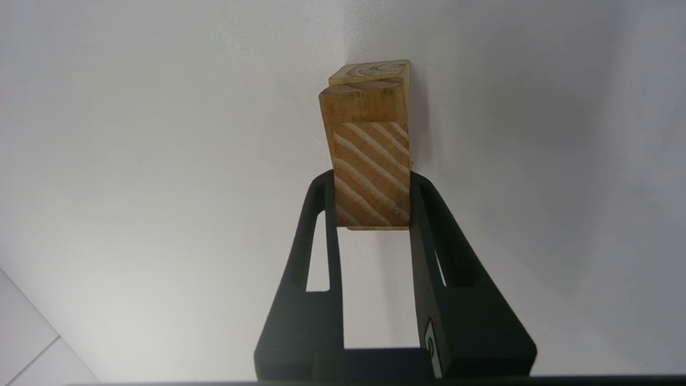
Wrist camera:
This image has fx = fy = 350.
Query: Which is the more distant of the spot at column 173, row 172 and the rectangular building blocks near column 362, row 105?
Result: Out of the spot at column 173, row 172 and the rectangular building blocks near column 362, row 105, the one further from the camera is the spot at column 173, row 172.
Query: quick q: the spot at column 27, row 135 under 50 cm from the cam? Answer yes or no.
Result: Yes.
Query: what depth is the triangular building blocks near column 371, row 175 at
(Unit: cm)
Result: From the viewpoint of this photo, the triangular building blocks near column 371, row 175 is 11.7 cm away.
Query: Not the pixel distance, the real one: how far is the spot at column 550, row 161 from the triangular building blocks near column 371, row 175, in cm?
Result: The actual distance between the spot at column 550, row 161 and the triangular building blocks near column 371, row 175 is close to 9.5 cm.
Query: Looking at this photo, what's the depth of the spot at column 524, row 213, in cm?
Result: In camera coordinates, the spot at column 524, row 213 has a depth of 17.4 cm.
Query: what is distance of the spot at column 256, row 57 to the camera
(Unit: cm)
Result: The distance between the lens and the spot at column 256, row 57 is 16.5 cm.
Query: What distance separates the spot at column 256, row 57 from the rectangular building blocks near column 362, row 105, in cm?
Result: As the crow flies, the spot at column 256, row 57 to the rectangular building blocks near column 362, row 105 is 7.9 cm.
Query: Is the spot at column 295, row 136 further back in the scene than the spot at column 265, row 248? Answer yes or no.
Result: No.
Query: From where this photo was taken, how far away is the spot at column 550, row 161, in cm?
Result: The distance from the camera to the spot at column 550, row 161 is 15.8 cm.
